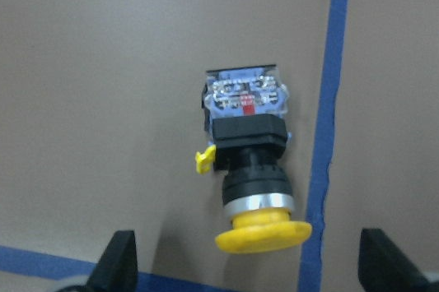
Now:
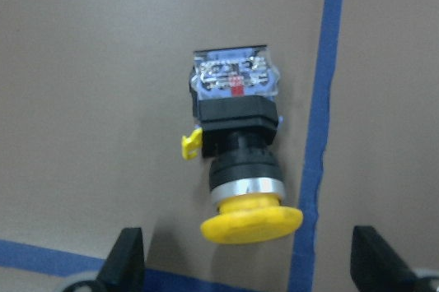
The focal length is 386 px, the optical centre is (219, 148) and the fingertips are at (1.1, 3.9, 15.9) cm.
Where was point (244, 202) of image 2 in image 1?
[257, 217]
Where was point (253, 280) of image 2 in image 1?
[263, 286]
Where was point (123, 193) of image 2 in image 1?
[138, 205]
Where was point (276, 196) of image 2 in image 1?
[286, 211]
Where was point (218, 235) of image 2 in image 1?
[232, 247]
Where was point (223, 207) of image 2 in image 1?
[237, 221]
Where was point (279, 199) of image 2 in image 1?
[289, 213]
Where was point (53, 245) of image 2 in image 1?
[73, 255]
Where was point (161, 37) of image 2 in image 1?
[172, 53]
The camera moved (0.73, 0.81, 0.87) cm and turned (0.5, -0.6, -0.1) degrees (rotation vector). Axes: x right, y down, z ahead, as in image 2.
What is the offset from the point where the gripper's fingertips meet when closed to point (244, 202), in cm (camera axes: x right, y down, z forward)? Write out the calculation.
Match in image 1: (257, 217)
Lens distortion: small
With the camera's turn undone = (257, 217) rotated by (-0.5, 0.6, 0.1) degrees = (261, 221)
Disparity in y = 221 - 202 = 19 px
Pixels from centre = 221 - 148 = 73 px
Depth = (focal length * move down - pixels from centre * move ahead) / disparity = (386 * 0.81 - 73 * 0.87) / 19 = (312.66 - 63.51) / 19 = 249.15 / 19 = 13.1 cm
Right of the camera = (x - centre x) * depth / focal length = (244 - 219) * 13.1 / 386 = 0.8 cm
Down from the camera = (y - centre y) * depth / focal length = (202 - 148) * 13.1 / 386 = 1.8 cm
Offset = (right, down, depth) - fingertips = (0.8, 1.8, 13.1) - (1.1, 3.9, 15.9) = (-0.3, -2.1, -2.8) cm
Would the fingertips close on that exact spot? no
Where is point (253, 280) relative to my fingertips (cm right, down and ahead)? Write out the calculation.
Match in image 1: (263, 286)
Lens distortion: small
With the camera's turn undone = (263, 286) rotated by (-0.5, 0.6, 0.1) degrees = (267, 290)
Disparity in x = 267 - 253 = 14 px
Pixels from centre = 267 - 219 = 48 px
Depth = (focal length * move right - pixels from centre * move ahead) / disparity = (386 * 0.73 - 48 * 0.87) / 14 = (281.78 - 41.76) / 14 = 240.02 / 14 = 17.1 cm
Right of the camera = (x - centre x) * depth / focal length = (253 - 219) * 17.1 / 386 = 1.5 cm
Down from the camera = (y - centre y) * depth / focal length = (280 - 148) * 17.1 / 386 = 5.8 cm
Offset = (right, down, depth) - fingertips = (1.5, 5.8, 17.1) - (1.1, 3.9, 15.9) = (0.4, 1.9, 1.2) cm
Would the fingertips close on that exact spot? no
